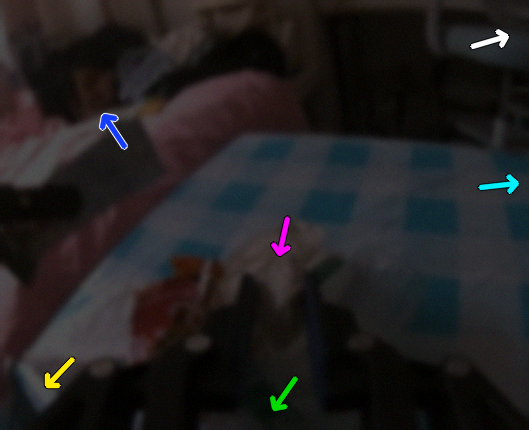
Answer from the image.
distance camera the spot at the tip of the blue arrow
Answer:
786mm
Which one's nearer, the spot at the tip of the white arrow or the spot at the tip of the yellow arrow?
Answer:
The spot at the tip of the yellow arrow
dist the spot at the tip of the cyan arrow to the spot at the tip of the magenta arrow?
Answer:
313mm
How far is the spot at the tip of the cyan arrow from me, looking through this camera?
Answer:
274mm
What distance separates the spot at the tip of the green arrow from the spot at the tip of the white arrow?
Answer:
734mm
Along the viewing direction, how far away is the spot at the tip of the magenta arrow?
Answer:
149mm
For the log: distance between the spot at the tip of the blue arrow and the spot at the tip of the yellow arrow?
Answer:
770mm
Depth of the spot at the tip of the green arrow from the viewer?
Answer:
141mm
